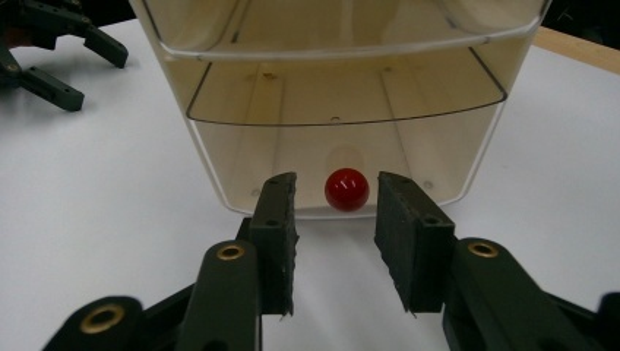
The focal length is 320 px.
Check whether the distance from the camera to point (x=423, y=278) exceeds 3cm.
yes
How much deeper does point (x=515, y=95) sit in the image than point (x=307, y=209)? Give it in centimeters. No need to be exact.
9
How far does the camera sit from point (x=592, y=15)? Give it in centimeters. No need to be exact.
168
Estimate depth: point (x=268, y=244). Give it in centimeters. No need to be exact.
7
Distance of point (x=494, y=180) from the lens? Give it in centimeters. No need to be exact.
19
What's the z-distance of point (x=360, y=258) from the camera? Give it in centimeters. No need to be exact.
16
